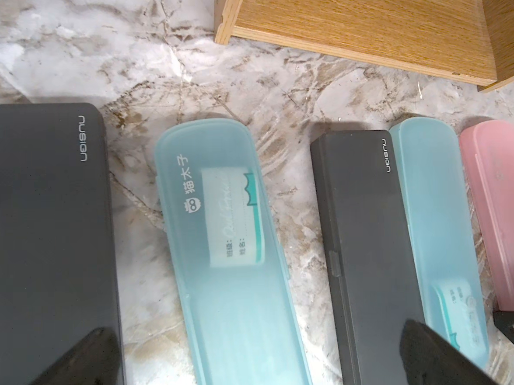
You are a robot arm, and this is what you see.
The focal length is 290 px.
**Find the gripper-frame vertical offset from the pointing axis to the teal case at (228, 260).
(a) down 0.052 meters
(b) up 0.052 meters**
(a) down 0.052 meters

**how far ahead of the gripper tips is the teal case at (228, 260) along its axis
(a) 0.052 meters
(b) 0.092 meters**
(b) 0.092 meters

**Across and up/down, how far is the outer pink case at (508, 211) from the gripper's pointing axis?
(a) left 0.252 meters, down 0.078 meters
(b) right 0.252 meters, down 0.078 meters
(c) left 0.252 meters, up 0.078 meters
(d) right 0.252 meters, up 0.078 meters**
(b) right 0.252 meters, down 0.078 meters

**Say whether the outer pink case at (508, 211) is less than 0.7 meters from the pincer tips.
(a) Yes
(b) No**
(a) Yes

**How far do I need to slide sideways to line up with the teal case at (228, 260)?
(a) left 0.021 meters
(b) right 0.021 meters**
(a) left 0.021 meters

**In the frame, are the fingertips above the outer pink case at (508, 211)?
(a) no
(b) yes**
(a) no

